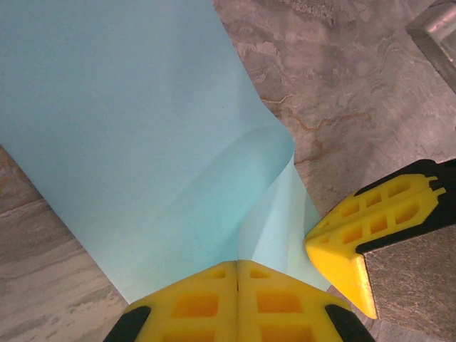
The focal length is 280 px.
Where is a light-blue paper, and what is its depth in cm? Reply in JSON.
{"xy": [137, 122], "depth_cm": 10.6}
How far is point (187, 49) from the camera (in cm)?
11.8
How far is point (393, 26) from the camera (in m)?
0.20
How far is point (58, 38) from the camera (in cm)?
9.4
